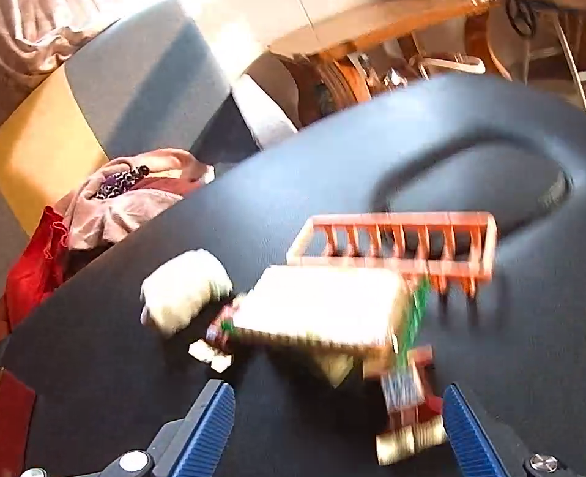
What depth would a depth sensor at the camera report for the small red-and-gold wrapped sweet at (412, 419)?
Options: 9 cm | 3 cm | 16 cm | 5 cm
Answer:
16 cm
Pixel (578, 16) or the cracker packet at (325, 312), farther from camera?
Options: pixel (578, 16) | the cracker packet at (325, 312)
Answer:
pixel (578, 16)
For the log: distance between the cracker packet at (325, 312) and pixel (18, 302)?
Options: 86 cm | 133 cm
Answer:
86 cm
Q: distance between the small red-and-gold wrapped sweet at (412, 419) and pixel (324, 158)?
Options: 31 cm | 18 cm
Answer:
31 cm
